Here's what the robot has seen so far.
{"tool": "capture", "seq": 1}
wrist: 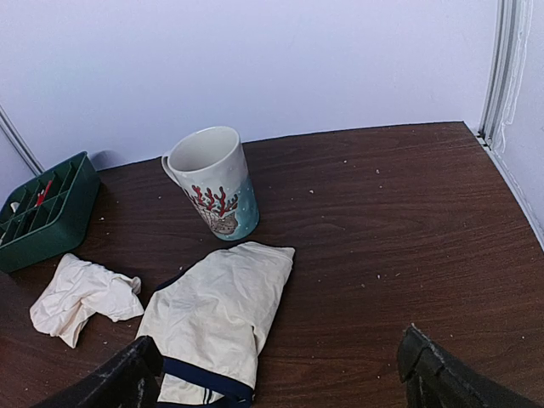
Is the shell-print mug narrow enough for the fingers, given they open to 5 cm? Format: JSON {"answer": false}
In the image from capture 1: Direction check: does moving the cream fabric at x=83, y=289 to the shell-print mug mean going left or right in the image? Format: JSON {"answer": "right"}
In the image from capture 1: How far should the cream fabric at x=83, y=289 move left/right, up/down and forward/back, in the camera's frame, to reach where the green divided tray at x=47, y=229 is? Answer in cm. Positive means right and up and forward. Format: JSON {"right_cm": -13.3, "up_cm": 7.6, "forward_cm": 6.5}
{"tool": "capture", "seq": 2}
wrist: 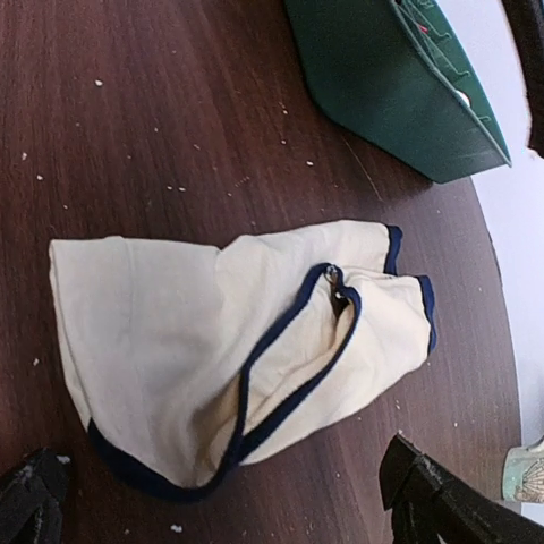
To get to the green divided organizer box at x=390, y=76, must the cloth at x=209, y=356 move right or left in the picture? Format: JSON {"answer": "right"}
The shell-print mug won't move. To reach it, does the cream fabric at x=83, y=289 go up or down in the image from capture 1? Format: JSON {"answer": "up"}
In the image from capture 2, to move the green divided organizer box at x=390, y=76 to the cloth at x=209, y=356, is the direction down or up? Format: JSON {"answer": "down"}
